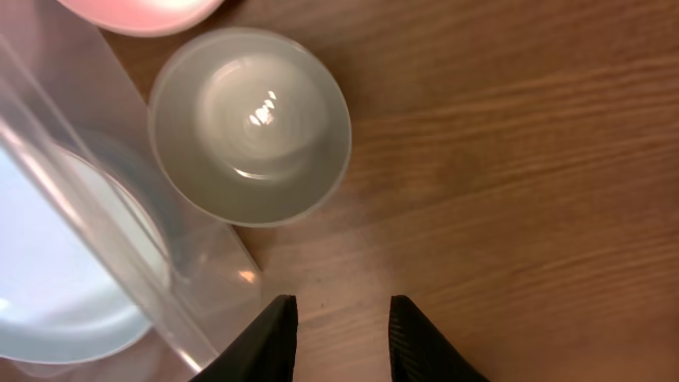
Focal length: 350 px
Which side of the fingers is the pink plate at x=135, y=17 on, and how far over?
Answer:
12.3 centimetres to the left to line up with the pink plate.
Tell me the along-axis distance from the gripper's tips to the pink plate.
Answer:
15.9 centimetres.
In the wrist camera image, does the gripper need to move up or down to point straight at the pink plate?
Answer:
Up, in the camera frame.
